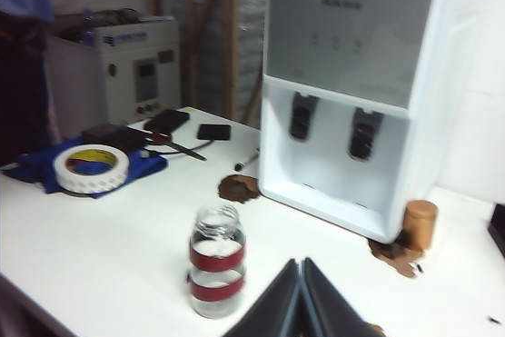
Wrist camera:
**So to get the tape roll to the bottle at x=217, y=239, are we moving it closer to the camera or farther from the camera?**
closer

**Is the tape roll sitting left or right of the bottle in the photo?**
left

**Compared with 3 cm, is the bottle narrower?**
nope

**Tell me whether the bottle needs to go down or up in the image to reach the tape roll.**
up

